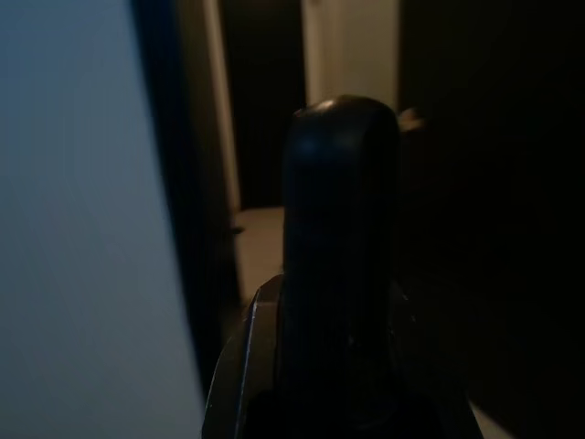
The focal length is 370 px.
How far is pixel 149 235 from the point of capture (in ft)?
0.99

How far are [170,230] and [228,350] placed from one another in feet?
0.82

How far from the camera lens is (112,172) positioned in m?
0.28

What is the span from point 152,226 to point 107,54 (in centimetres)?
13.1

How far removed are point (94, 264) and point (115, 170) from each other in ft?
0.26

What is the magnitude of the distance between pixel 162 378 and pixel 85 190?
0.620ft

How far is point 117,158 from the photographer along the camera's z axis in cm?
28.0

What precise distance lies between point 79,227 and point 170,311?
103mm

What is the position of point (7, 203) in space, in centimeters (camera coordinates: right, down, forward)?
(-21.4, -0.8, 27.4)

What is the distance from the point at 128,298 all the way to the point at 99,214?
3.03 inches

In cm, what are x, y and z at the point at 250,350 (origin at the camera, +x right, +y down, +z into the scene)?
(-0.8, 2.6, 7.0)

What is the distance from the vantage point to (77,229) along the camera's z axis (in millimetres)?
286

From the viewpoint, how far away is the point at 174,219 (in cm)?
30.3

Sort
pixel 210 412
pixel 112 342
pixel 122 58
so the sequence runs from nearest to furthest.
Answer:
pixel 210 412
pixel 122 58
pixel 112 342

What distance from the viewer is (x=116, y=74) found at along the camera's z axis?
264 mm

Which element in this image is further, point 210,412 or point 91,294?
point 91,294

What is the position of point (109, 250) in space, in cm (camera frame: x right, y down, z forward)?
(-14.8, 2.9, 29.5)

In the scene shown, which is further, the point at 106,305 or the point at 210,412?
the point at 106,305

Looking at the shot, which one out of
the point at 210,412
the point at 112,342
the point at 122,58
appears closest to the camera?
the point at 210,412

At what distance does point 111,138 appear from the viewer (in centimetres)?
27.5

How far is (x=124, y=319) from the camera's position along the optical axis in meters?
0.32

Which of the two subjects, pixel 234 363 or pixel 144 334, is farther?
pixel 144 334

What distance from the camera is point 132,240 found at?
0.30 m
